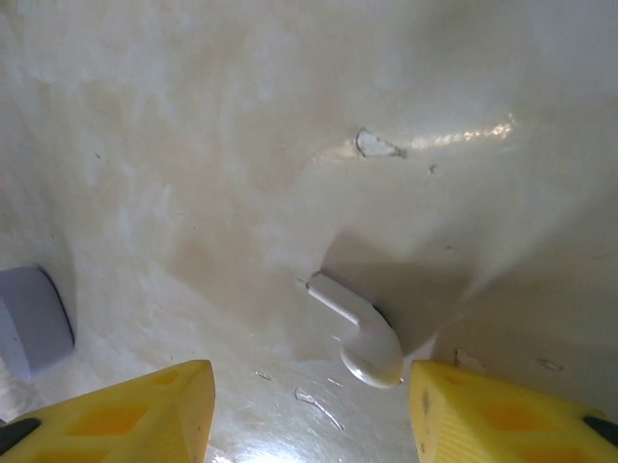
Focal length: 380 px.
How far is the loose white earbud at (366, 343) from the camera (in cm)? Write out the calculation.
True span: about 2.9 cm
Edges: (335, 280), (389, 387)
Span in pixels = sqrt((389 - 335)^2 + (387 - 280)^2) = 120 px
Distance from the camera = focal length * true span / span in pixels = 380 * 2.9 / 120 = 9.2 cm
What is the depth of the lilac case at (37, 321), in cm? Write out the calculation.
True span: about 5.6 cm
Edges: (37, 266), (37, 374)
Span in pixels = 374 - 266 = 108 px
Distance from the camera = focal length * true span / span in pixels = 380 * 5.6 / 108 = 19.7 cm
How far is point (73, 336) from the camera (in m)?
0.207
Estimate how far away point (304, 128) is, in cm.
9.3
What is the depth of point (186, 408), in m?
0.075
